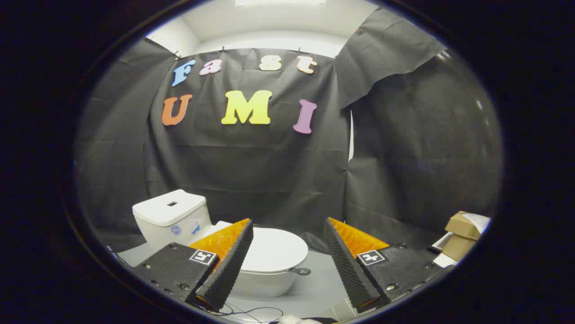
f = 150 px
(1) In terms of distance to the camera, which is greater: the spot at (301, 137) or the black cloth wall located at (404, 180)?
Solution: spot at (301, 137)
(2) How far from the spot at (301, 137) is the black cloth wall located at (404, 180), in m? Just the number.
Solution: 0.83
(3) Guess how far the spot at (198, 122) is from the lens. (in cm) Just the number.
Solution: 101
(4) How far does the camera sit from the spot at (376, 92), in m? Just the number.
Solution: 0.63
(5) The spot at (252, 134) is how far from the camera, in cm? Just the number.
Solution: 109
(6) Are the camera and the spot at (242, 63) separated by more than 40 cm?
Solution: yes
